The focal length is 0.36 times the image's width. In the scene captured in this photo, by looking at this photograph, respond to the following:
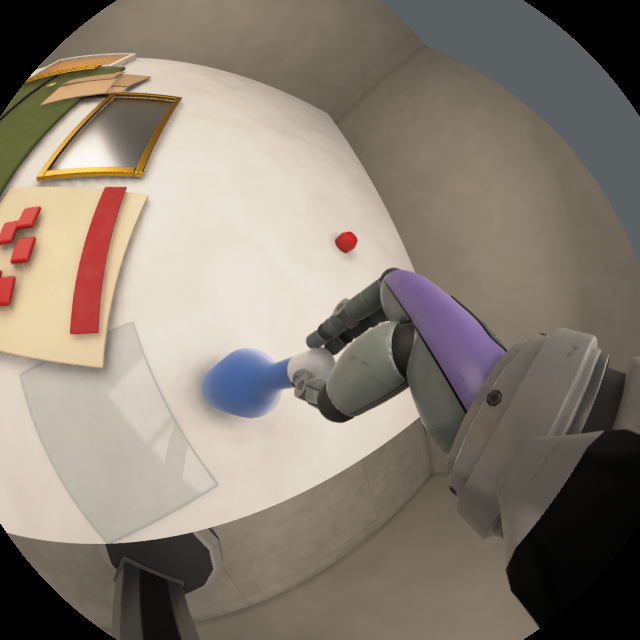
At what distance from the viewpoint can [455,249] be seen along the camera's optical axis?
1755 millimetres

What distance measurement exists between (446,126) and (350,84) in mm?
1707

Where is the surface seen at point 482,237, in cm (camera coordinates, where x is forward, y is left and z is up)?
(153.8, -140.5, 71.3)

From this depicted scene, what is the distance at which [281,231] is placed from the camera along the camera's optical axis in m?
0.70

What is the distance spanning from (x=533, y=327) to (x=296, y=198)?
75.17 inches

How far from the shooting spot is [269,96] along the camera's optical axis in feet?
3.72

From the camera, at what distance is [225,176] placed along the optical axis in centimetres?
63.5

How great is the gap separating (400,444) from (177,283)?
2.07 meters

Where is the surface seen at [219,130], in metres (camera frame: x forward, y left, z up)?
(0.693, 0.443, 0.836)

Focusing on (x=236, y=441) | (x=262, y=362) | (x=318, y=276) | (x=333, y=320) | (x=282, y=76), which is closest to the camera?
(x=333, y=320)

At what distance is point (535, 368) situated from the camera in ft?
0.10

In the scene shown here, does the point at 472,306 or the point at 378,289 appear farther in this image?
the point at 472,306

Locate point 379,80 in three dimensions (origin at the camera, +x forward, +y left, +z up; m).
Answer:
(1.952, -0.881, 3.545)

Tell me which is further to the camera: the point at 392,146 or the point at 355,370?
the point at 392,146

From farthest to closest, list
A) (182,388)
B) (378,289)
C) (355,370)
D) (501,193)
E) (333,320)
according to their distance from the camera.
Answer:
(501,193)
(182,388)
(333,320)
(378,289)
(355,370)

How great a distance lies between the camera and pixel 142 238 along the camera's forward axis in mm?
416

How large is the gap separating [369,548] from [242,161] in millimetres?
2453

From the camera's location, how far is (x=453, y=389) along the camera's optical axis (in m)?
0.05

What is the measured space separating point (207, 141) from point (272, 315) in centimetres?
77.0

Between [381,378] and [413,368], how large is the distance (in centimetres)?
1.5

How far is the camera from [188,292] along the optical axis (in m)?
0.46

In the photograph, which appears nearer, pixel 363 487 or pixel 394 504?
pixel 363 487

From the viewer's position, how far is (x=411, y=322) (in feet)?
0.29
